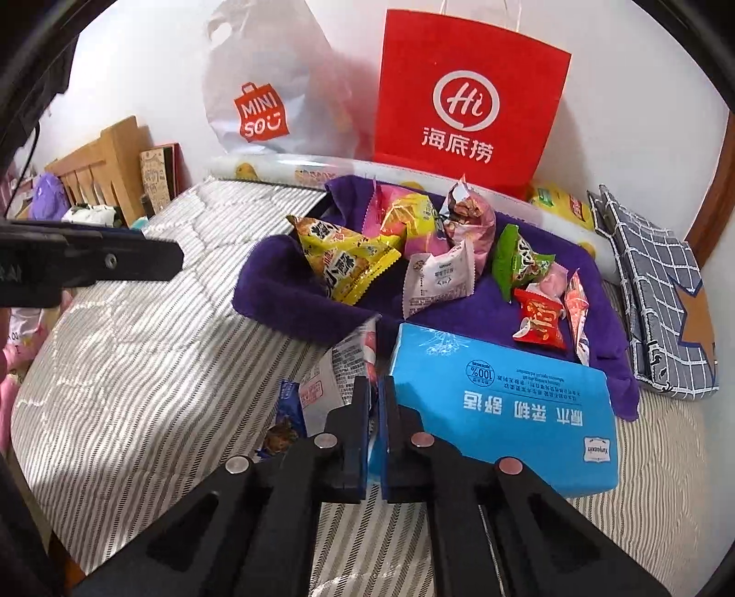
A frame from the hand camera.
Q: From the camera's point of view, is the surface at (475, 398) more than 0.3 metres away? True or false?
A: false
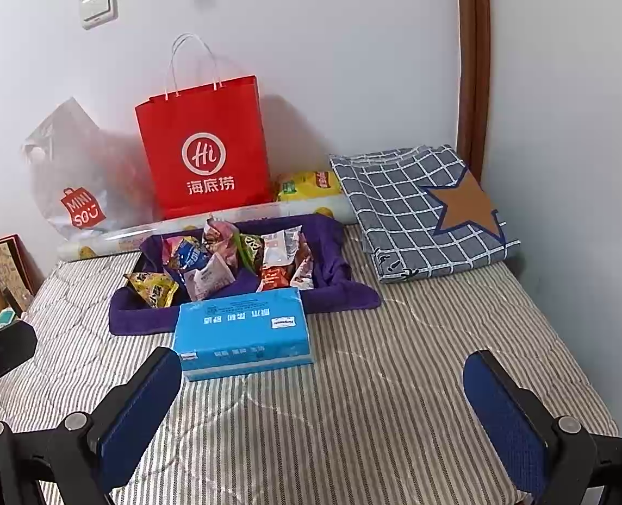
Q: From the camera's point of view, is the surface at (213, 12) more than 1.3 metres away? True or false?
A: false
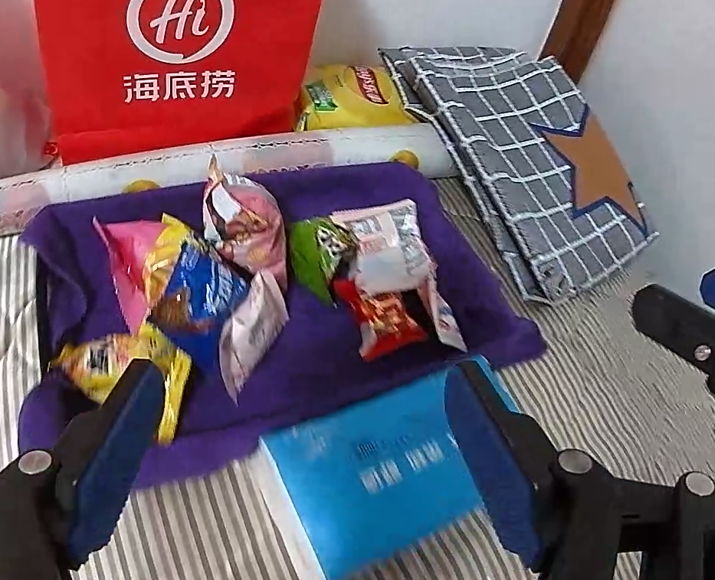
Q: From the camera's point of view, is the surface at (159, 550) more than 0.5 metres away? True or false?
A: false
